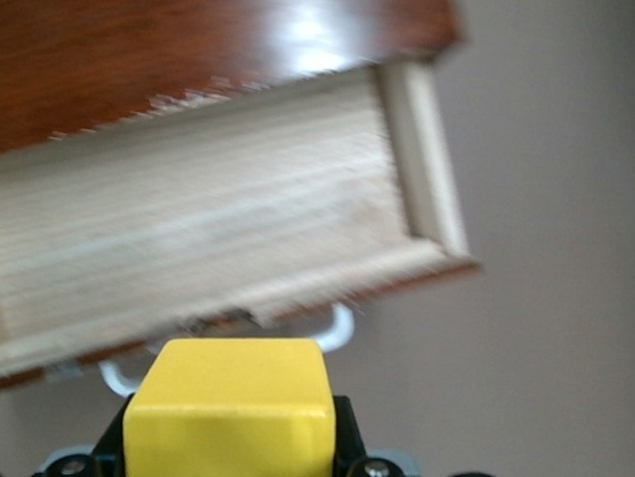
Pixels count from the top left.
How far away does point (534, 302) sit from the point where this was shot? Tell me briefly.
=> Looking through the camera, point (534, 302) is about 53.5 cm away.
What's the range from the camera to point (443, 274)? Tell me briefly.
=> In camera coordinates, point (443, 274) has a depth of 31.4 cm.
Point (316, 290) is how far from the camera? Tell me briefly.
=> The range from the camera to point (316, 290) is 31.9 cm.
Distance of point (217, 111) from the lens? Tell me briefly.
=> Point (217, 111) lies at roughly 35.6 cm from the camera.
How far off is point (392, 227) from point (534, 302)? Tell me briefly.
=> The actual distance between point (534, 302) and point (392, 227) is close to 23.5 cm.
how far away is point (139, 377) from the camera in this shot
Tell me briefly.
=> Looking through the camera, point (139, 377) is about 35.8 cm away.
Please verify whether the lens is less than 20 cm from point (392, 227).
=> nope
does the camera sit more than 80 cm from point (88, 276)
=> nope
